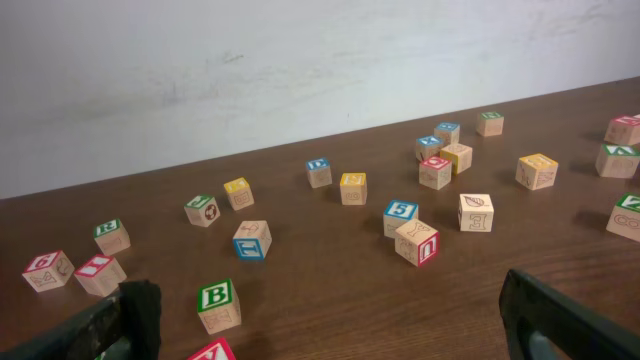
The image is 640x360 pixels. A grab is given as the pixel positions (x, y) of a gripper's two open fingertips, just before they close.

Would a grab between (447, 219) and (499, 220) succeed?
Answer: Yes

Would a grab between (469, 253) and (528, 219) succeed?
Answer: No

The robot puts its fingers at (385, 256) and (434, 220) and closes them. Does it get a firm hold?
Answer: Yes

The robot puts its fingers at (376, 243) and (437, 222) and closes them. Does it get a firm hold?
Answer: Yes

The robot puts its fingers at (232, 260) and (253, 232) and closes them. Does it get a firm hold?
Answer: Yes

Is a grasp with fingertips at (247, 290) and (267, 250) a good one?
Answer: No

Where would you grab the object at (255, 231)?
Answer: [[234, 251], [269, 253]]

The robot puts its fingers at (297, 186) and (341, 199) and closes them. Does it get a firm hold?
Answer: No

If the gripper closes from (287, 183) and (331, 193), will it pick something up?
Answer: No

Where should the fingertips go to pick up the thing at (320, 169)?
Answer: [[302, 180], [337, 174]]

